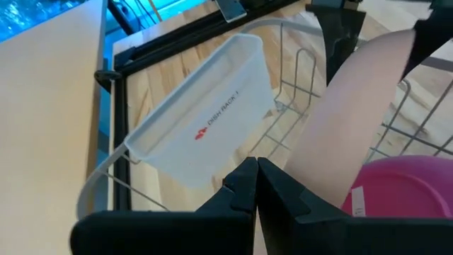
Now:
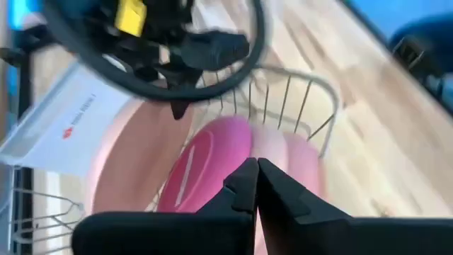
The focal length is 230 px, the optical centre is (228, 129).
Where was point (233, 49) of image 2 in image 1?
moved
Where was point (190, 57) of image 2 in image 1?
moved
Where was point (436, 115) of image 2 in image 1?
out of view
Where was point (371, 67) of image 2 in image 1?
out of view
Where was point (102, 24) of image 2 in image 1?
moved
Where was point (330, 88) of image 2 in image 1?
out of view
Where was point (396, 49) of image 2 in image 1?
out of view
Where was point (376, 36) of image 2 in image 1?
out of view
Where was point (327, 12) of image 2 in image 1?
out of view
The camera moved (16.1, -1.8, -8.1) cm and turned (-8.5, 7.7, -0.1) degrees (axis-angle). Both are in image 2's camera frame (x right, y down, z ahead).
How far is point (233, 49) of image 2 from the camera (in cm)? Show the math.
Match in image 1: it moved, so can't triangulate
Estimated depth ~ 16.9 cm
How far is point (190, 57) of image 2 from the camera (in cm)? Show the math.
Match in image 1: it moved, so can't triangulate
Estimated depth ~ 17.3 cm
